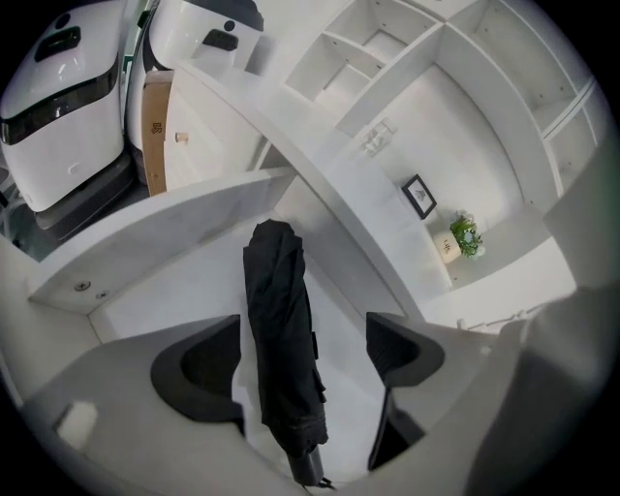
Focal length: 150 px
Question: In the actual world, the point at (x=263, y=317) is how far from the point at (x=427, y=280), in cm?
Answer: 24.1 centimetres.

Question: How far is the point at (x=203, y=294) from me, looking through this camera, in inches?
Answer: 5.0 inches.

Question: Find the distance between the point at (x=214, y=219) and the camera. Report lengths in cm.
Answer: 13.6 centimetres.

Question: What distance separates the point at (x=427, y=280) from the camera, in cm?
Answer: 19.1 centimetres.

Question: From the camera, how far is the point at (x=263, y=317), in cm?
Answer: 11.5 centimetres.

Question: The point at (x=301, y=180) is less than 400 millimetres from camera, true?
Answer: Yep.

